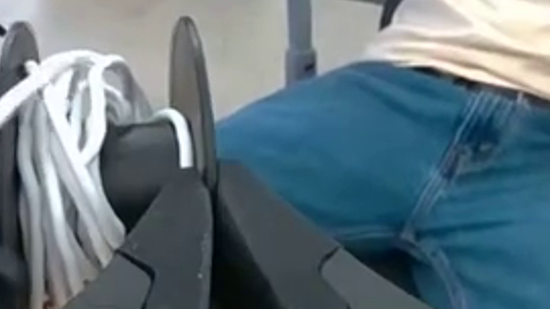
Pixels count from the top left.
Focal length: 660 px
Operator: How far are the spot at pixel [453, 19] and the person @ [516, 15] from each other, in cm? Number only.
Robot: 6.6
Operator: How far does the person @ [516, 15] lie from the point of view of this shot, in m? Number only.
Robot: 0.754
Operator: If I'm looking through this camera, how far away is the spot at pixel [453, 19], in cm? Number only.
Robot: 78.8
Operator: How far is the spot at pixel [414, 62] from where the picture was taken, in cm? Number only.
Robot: 80.4
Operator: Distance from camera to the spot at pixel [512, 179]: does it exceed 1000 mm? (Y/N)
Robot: N
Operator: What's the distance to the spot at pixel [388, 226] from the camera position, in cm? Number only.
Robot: 72.0
